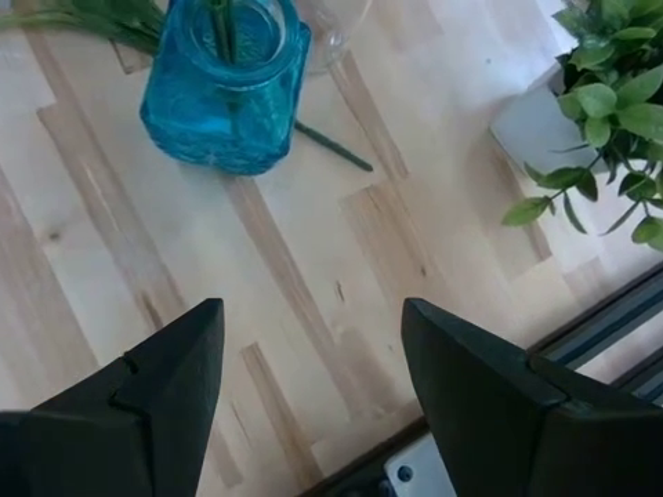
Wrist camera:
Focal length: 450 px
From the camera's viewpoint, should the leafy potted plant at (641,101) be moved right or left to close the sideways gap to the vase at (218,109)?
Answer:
left
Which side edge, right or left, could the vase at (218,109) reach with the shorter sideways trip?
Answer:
left
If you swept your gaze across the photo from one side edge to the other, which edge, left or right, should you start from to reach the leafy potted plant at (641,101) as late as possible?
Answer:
left
